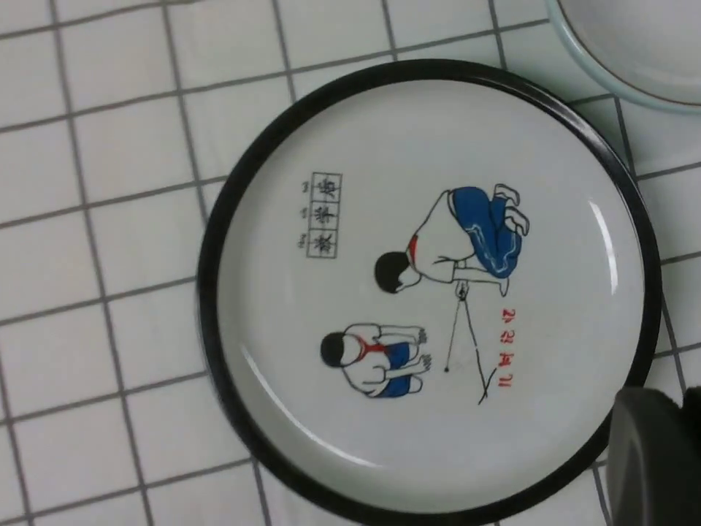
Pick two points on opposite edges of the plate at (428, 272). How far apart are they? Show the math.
True size ≈ 18.5 cm
Opposite edges: (199, 298), (660, 286)
Apparent size = √((660 − 199)² + (298 − 286)²) = 461 px
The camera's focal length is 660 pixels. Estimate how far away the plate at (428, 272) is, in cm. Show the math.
Depth = focal length × true size ÷ apparent size = 660 × 18.5 ÷ 461 = 26.5 cm
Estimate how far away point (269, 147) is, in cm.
26.1
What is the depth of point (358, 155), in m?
0.276
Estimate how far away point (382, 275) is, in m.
0.278
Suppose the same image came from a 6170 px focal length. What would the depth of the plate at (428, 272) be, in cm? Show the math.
Depth = focal length × true size ÷ apparent size = 6170 × 18.5 ÷ 461 = 247.6 cm
